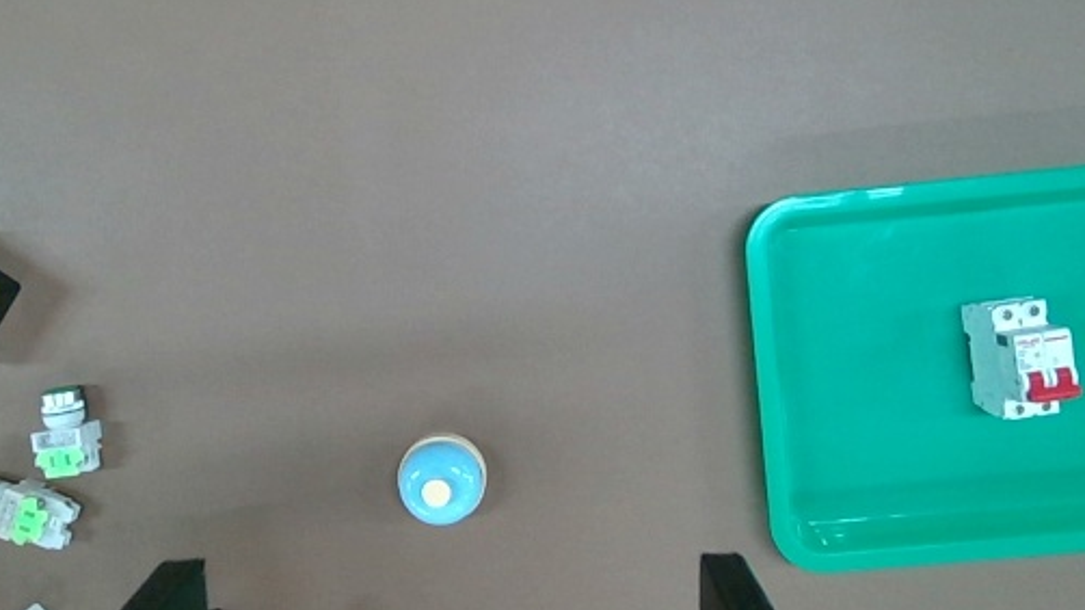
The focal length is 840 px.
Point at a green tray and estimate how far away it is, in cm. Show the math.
Location: (889, 474)
Edges: (967, 179), (999, 554)
Span in the image = sqrt((999 - 967)**2 + (554 - 179)**2) = 376 px
Actual span ~ 26.5 cm
Depth = focal length * actual span / span in the image = 840 * 26.5 / 376 = 59.2 cm
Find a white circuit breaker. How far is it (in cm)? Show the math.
Location: (1025, 370)
Edges: (1015, 300), (1029, 416)
Span in the image = sqrt((1029 - 1015)**2 + (416 - 300)**2) = 117 px
Actual span ~ 7.6 cm
Depth = focal length * actual span / span in the image = 840 * 7.6 / 117 = 54.6 cm
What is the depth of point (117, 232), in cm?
62.1
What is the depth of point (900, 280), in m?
0.595
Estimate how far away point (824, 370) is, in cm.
60.1
